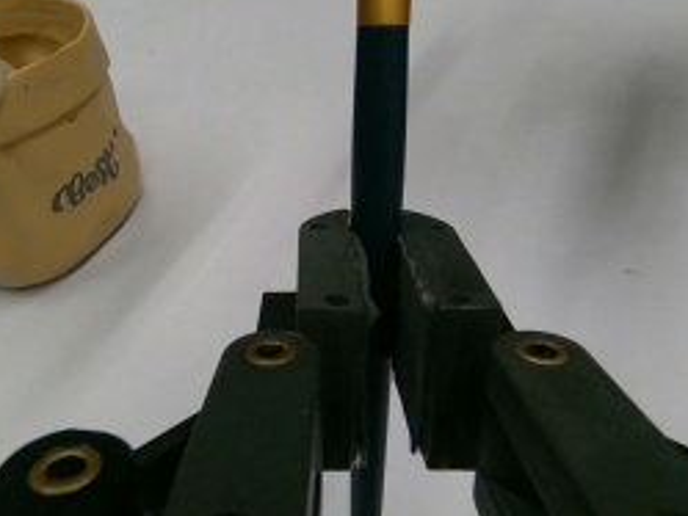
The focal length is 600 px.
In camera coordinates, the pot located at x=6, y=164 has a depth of 0.184 m.
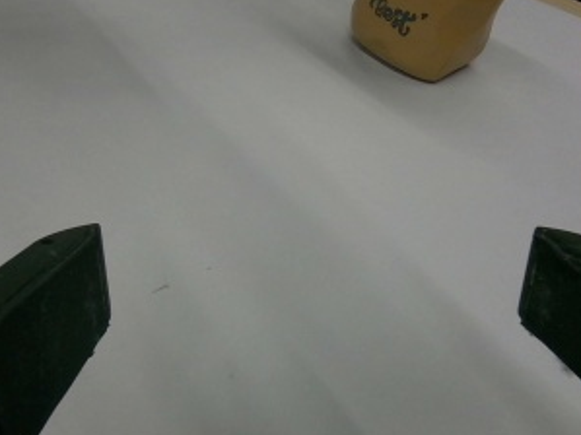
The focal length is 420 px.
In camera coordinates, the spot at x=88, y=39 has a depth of 0.255 m.
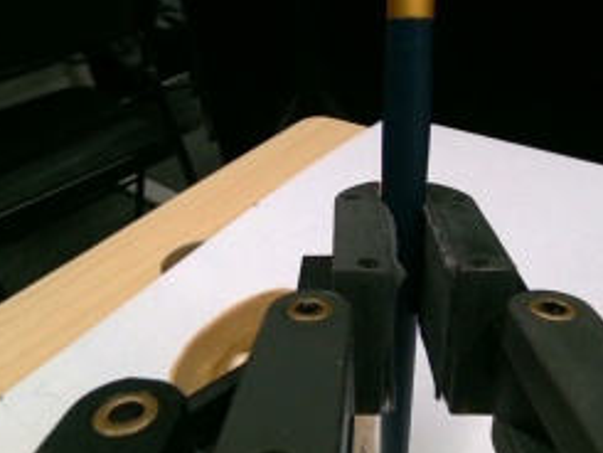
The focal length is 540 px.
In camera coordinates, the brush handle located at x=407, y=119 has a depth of 0.084 m.
